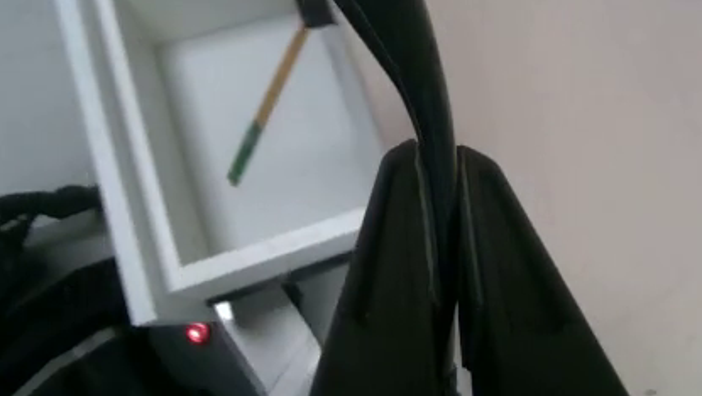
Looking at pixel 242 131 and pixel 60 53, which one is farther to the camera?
pixel 60 53

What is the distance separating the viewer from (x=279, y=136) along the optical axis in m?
0.636

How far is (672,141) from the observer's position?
218 mm

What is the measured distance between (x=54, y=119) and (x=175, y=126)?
49.0cm

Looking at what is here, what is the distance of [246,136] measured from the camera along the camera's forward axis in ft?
2.088

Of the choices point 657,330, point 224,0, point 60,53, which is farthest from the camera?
point 60,53

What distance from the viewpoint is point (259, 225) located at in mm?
618

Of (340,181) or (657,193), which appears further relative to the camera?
(340,181)

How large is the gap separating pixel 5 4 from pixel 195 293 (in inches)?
33.27

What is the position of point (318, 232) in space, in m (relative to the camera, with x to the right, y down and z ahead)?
(-0.028, 0.030, 0.495)

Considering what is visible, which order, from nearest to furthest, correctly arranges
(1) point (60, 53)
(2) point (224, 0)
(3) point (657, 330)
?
(3) point (657, 330) → (2) point (224, 0) → (1) point (60, 53)

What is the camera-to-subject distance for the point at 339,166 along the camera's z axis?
62.6 centimetres

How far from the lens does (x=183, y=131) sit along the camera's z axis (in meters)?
0.641

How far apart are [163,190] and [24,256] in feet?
1.189

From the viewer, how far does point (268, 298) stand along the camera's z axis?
2.487 feet

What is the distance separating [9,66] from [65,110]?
13.8 cm

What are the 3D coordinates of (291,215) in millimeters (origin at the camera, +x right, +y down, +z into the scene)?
(-64, 19, 618)

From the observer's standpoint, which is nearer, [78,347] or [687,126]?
[687,126]

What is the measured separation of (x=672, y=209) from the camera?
0.212 m

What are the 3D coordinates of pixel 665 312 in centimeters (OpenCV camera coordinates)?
(12.2, 4.4, 20.4)

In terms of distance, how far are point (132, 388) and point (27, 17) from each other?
0.714 meters

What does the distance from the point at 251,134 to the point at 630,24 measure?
0.468 metres

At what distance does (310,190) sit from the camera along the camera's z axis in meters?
0.623
